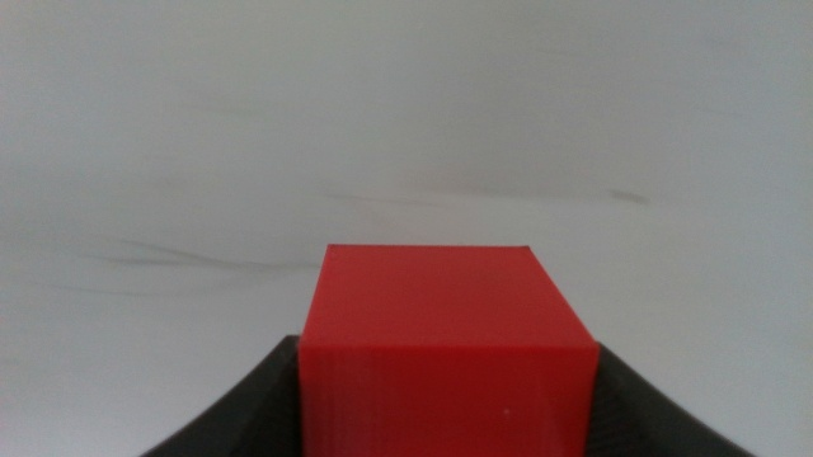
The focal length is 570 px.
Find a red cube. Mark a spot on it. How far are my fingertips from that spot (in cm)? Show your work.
Where the fingertips would meet: pixel (438, 380), depth ≈ 11.9 cm
Red cube: pixel (450, 348), depth ≈ 10.7 cm
Forward = object depth - fingertip depth = 10.7 - 11.9 = -1.2 cm
Right of the fingertips ≈ 0.1 cm
Down from the fingertips ≈ -0.9 cm
Total distance = √(forward² + right² + down²) = √((-1.2)² + 0.1² + (-0.9)²) = 1.5 cm
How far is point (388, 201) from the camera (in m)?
0.207
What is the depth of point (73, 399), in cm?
22.3
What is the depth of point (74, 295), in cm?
21.2
